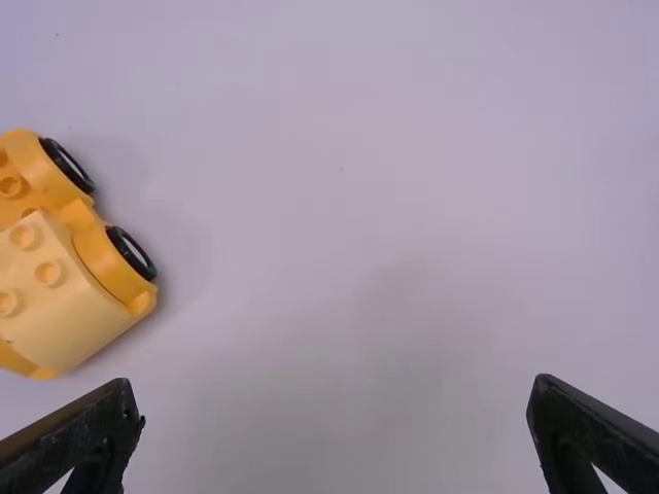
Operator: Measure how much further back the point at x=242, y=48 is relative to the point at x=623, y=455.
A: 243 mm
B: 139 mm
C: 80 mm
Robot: B
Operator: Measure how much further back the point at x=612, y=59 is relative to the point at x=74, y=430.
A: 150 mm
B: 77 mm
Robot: A
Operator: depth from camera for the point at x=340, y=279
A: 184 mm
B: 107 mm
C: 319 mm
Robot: A
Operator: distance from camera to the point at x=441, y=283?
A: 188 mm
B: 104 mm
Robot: A
